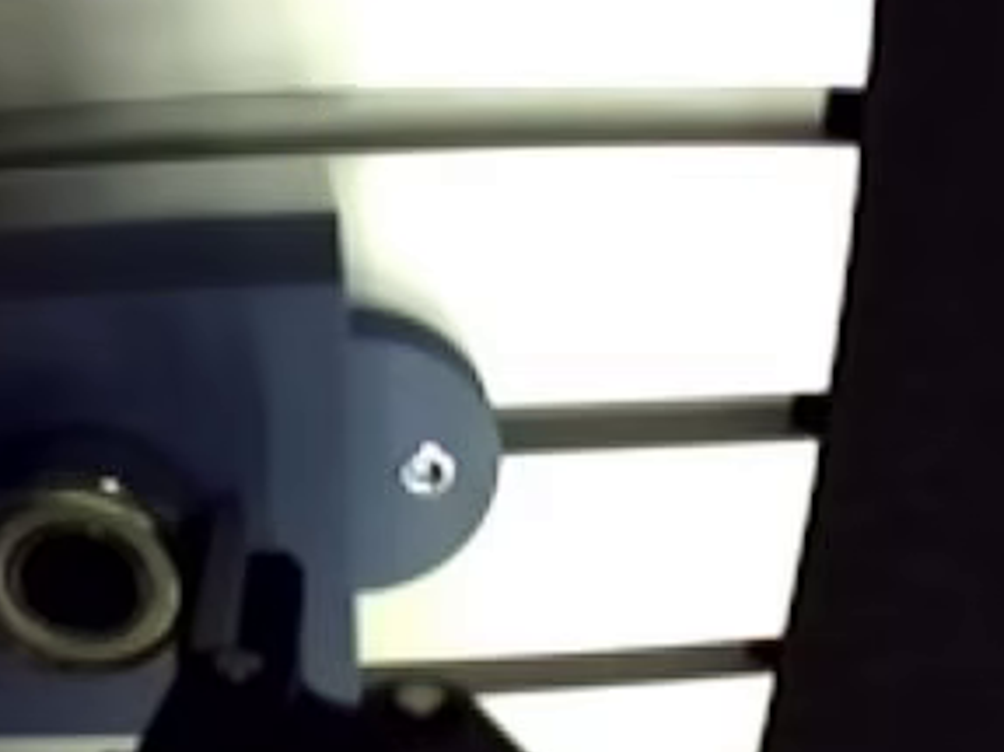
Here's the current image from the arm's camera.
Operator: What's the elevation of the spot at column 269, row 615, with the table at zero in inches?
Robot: Around 2.0 in.
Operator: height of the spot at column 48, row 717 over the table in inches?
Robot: Around 1.0 in.
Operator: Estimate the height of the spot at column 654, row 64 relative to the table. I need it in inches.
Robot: Around 0.0 in.
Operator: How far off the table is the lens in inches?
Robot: Around 6.9 in.
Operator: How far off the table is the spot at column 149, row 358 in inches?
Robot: Around 1.0 in.
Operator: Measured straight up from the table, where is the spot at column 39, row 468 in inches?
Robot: Around 1.2 in.
